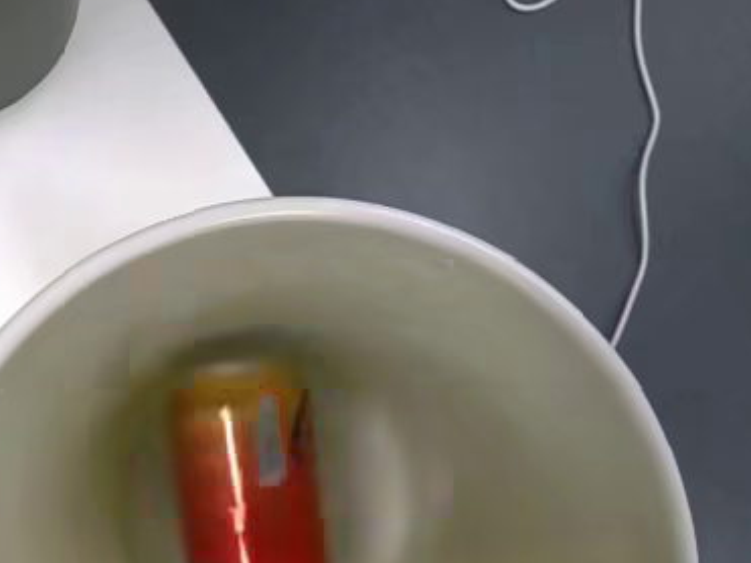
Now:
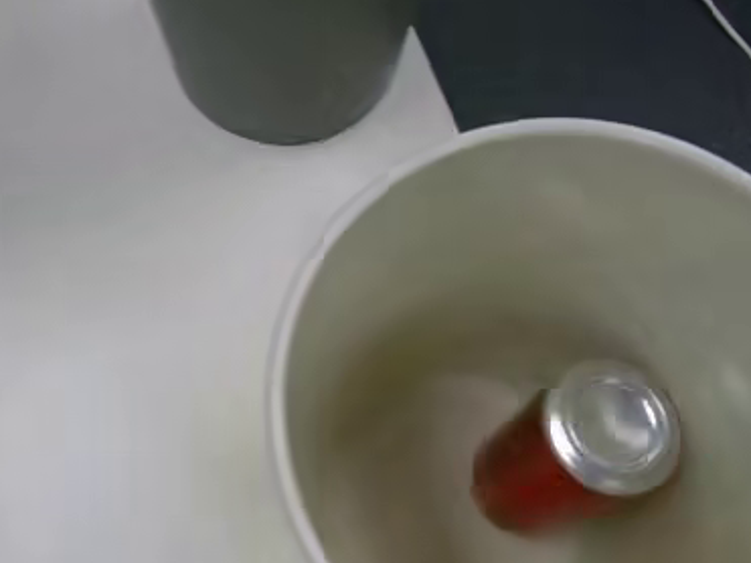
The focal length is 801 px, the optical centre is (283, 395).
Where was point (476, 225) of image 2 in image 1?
[156, 310]
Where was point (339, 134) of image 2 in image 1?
[32, 88]
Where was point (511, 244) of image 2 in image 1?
[214, 302]
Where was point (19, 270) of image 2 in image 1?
out of view
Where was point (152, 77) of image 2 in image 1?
out of view
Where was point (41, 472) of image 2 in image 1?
out of view
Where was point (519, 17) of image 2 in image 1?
out of view
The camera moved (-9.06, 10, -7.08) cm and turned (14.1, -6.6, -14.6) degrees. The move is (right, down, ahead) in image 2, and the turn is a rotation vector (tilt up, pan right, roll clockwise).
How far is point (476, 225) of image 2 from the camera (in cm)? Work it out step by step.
Same point in image 1: (156, 310)
Lens distortion: small
With the camera's turn undone = (156, 310) rotated by (-14.1, 6.6, 14.6) degrees = (249, 489)
Shift in y = 489 − 225 = 264 px
Pixels from centre = 489 − 395 = 94 px
Depth = (focal length × move down − pixels from centre × move ahead) / shift = (801 × 10 − 94 × (-7.08)) / 264 = (8010 − (-665.52)) / 264 = 8675.52 / 264 = 32.9 cm
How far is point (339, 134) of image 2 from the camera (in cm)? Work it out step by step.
Same point in image 1: (32, 88)
Lens distortion: small
With the camera's turn undone = (32, 88) rotated by (-14.1, 6.6, 14.6) degrees = (196, 265)
Shift in x = 196 − 339 = -143 px
Pixels from centre = 196 − 283 = -87 px
Depth = (focal length × move right − pixels from centre × move ahead) / shift = (801 × (-9.06) − (-87) × (-7.08)) / (-143) = (-7257.06 − 615.96) / (-143) = -7873.02 / (-143) = 55.1 cm
